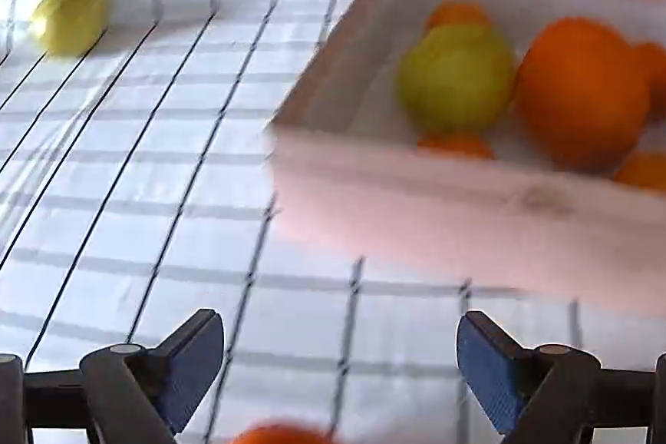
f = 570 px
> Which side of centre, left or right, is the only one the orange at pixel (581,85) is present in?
right
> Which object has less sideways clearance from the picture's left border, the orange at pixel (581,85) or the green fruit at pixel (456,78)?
the green fruit
